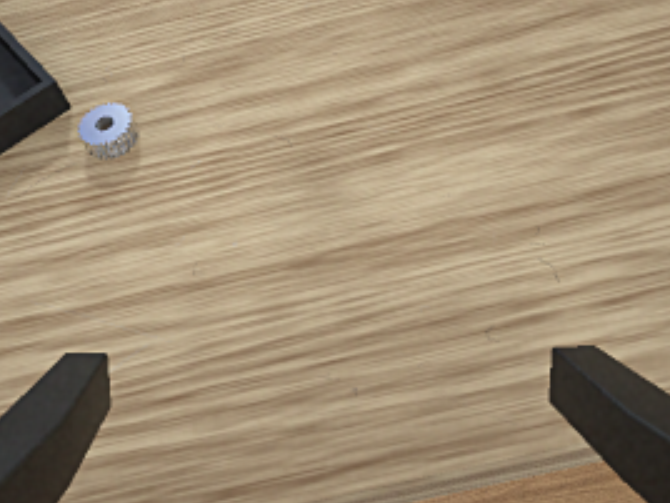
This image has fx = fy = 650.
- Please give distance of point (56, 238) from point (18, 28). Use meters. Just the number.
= 0.173
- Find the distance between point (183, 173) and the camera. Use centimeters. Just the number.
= 31.0
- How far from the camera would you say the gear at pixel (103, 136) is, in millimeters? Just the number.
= 311
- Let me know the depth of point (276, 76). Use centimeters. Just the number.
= 33.9
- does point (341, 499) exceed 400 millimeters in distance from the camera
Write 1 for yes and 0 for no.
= 0
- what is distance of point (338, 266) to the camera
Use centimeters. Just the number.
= 27.7
